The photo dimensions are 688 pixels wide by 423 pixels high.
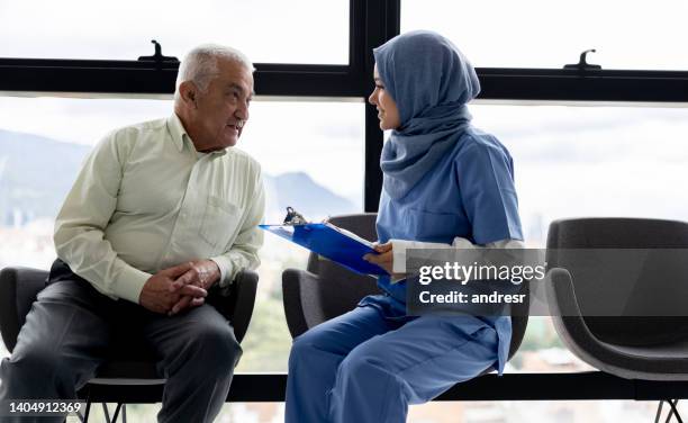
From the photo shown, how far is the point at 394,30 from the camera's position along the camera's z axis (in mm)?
3260

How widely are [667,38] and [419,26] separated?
1.09 metres

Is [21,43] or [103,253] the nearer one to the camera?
[103,253]

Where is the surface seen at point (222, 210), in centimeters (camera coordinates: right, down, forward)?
(-41, 0, 261)

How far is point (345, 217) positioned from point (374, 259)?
0.87 meters

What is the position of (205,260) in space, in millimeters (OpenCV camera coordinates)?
(-447, 157, 2496)

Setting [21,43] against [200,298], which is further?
[21,43]

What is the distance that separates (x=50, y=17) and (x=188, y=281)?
1577 mm

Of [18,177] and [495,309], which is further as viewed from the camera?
[18,177]

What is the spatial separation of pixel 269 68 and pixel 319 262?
910 millimetres

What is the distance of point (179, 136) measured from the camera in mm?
2625

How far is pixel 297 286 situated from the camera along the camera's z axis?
2.55m

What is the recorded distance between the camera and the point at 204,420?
87.7 inches

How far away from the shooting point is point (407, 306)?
2.23m

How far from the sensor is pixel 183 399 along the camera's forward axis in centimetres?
221

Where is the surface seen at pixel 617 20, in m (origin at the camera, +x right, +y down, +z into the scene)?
(1.19, -0.83, 3.38)

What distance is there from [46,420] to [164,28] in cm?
180

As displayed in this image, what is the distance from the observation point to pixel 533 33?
3.35 metres

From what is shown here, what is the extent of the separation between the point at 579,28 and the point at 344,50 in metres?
1.03

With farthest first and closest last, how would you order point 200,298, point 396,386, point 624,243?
point 624,243, point 200,298, point 396,386

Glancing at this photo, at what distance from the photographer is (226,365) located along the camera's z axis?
2.28 meters

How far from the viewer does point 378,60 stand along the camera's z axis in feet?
7.68

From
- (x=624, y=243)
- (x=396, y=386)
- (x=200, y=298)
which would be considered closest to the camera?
(x=396, y=386)
